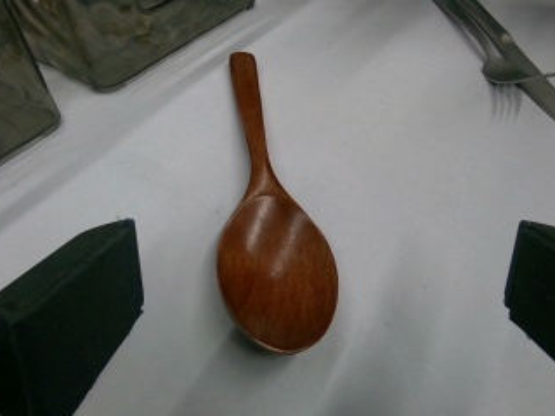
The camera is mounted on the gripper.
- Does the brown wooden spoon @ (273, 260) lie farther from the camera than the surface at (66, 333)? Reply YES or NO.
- YES
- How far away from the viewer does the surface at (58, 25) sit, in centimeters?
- 18.6 cm
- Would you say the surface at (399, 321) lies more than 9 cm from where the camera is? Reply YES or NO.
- YES
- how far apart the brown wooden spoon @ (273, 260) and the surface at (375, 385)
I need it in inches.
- 2.1 in
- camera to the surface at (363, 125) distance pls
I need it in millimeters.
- 204 mm
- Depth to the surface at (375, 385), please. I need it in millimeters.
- 121 mm
